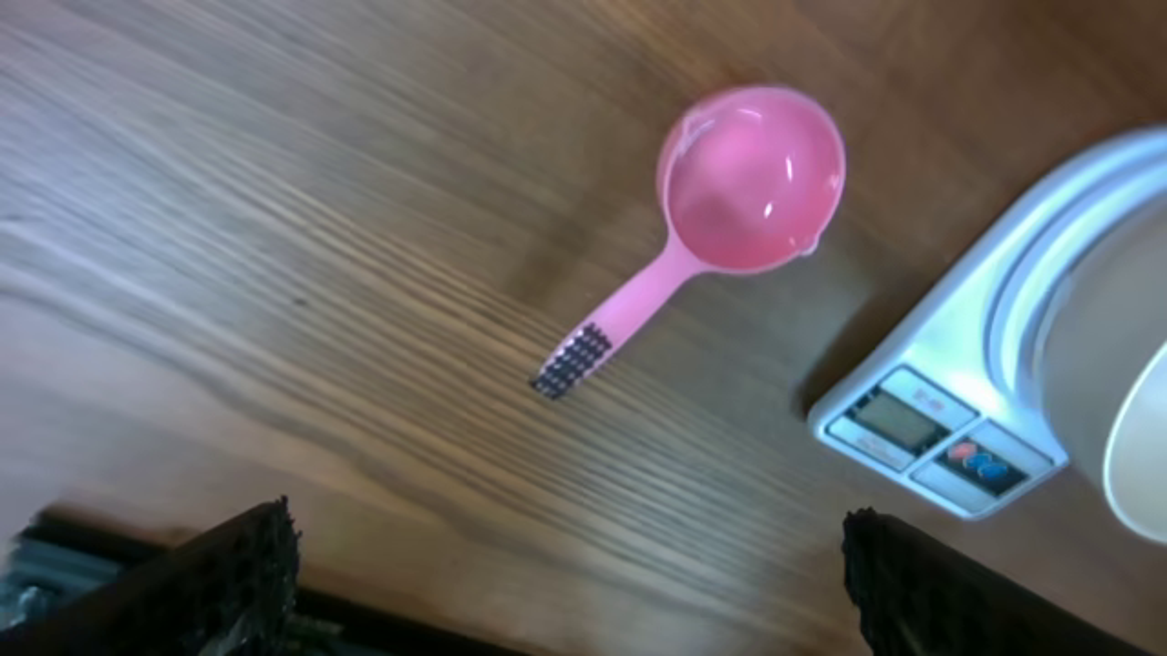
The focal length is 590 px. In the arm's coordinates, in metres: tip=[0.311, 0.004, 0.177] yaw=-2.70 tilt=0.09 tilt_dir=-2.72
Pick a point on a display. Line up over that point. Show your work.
Display: pixel (885, 416)
Where the gripper would land: (544, 219)
Gap right in the picture ≈ 0.177 m
Gap up in the picture ≈ -0.107 m
Picture right, in the arm's axes = (cos(yaw), sin(yaw)) = (cos(-2.70), sin(-2.70)) = (-0.904, -0.427)
Picture up, in the arm's axes = (-sin(yaw), cos(yaw)) = (0.427, -0.904)
Move = gap right × picture right + gap up × picture up = 0.177 × (-0.904, -0.427) + (-0.107) × (0.427, -0.904) = (-0.206, 0.021) m
New position = tip + move = (0.311, 0.004) + (-0.206, 0.021) = (0.105, 0.025) m
Length of the move = √((-0.206)² + 0.021²) = 0.207 m
Lined up to begin with (within 0.02 m)? 0.207 ≥ 0.02, so no
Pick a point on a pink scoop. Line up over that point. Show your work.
Pink scoop: pixel (752, 164)
Where the gripper would land: (544, 219)
Gap right in the picture ≈ 0.090 m
Gap up in the picture ≈ 0.024 m
Picture right, in the arm's axes = (cos(yaw), sin(yaw)) = (cos(-2.70), sin(-2.70)) = (-0.904, -0.427)
Picture up, in the arm's axes = (-sin(yaw), cos(yaw)) = (0.427, -0.904)
Move = gap right × picture right + gap up × picture up = 0.090 × (-0.904, -0.427) + 0.024 × (0.427, -0.904) = (-0.071, -0.060) m
New position = tip + move = (0.311, 0.004) + (-0.071, -0.060) = (0.240, -0.056) m
Length of the move = √((-0.071)² + (-0.060)²) = 0.093 m
Lined up to begin with (within 0.02 m)? 0.093 ≥ 0.02, so no
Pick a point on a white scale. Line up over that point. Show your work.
White scale: pixel (934, 416)
Where the gripper would land: (544, 219)
Gap right in the picture ≈ 0.205 m
Gap up in the picture ≈ -0.108 m
Picture right, in the arm's axes = (cos(yaw), sin(yaw)) = (cos(-2.70), sin(-2.70)) = (-0.904, -0.427)
Picture up, in the arm's axes = (-sin(yaw), cos(yaw)) = (0.427, -0.904)
Move = gap right × picture right + gap up × picture up = 0.205 × (-0.904, -0.427) + (-0.108) × (0.427, -0.904) = (-0.231, 0.010) m
New position = tip + move = (0.311, 0.004) + (-0.231, 0.010) = (0.080, 0.014) m
Length of the move = √((-0.231)² + 0.010²) = 0.231 m
Lined up to begin with (within 0.02 m)? 0.231 ≥ 0.02, so no
